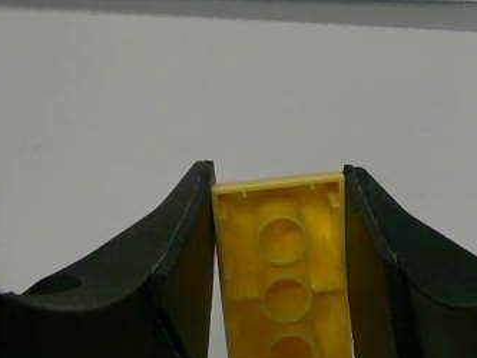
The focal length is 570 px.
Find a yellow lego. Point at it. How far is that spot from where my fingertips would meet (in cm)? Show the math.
Where the fingertips would meet: at (281, 179), depth ≈ 14.9 cm
Yellow lego: at (277, 225), depth ≈ 13.0 cm
Forward = object depth - fingertip depth = 13.0 - 14.9 = -1.9 cm
Right of the fingertips ≈ -0.1 cm
Down from the fingertips ≈ 0.8 cm
Total distance = sqrt(forward^2 + right^2 + down^2) = sqrt((-1.9)^2 + (-0.1)^2 + 0.8^2) = 2.1 cm
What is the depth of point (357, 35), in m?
0.473
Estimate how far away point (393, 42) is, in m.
0.461
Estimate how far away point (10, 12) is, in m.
0.612
